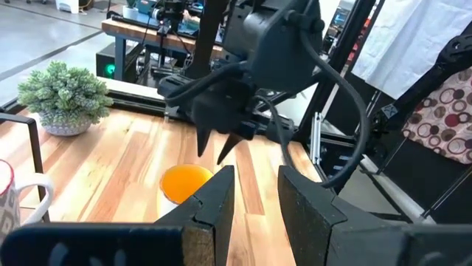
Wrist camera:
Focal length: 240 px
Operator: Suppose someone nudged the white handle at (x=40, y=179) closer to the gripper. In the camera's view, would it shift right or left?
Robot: Right
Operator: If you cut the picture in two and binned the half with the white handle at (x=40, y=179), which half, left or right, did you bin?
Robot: Left
